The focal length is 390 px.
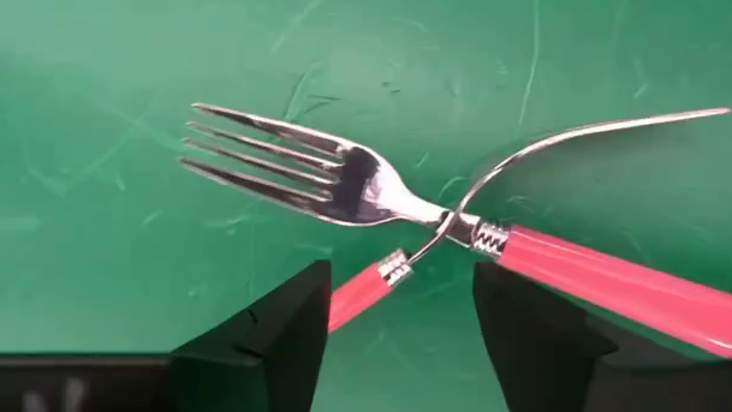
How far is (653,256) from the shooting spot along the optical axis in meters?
0.122

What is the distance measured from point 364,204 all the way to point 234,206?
50mm

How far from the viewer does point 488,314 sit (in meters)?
0.094

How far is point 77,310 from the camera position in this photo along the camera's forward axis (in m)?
0.163

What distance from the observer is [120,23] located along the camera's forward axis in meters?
0.145

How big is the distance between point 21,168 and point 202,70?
0.091 m

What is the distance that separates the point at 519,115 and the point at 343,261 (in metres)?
0.077

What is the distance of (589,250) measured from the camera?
0.376 feet

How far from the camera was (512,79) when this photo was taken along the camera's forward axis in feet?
0.407

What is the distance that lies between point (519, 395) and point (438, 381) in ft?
0.211

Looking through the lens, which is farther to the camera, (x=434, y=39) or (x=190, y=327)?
(x=190, y=327)

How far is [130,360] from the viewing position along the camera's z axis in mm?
36

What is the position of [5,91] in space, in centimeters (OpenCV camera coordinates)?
(-14.4, -4.6, 15.7)

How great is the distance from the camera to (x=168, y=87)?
0.475 ft

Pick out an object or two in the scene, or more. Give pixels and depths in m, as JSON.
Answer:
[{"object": "pink-red handle", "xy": [614, 287], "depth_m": 0.108}, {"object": "fork", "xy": [303, 173], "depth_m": 0.137}]

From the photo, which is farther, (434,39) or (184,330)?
(184,330)

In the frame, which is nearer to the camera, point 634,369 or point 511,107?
point 634,369

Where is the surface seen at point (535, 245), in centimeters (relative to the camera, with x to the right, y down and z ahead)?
(5.0, 1.2, 11.4)
